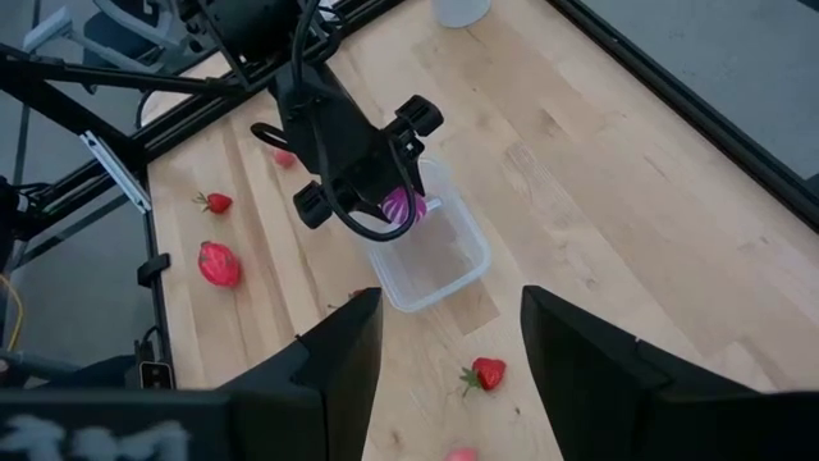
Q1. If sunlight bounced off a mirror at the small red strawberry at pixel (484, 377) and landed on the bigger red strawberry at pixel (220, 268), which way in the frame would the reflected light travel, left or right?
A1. Left.

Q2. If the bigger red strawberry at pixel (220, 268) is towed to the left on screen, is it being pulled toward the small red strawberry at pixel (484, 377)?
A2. No.

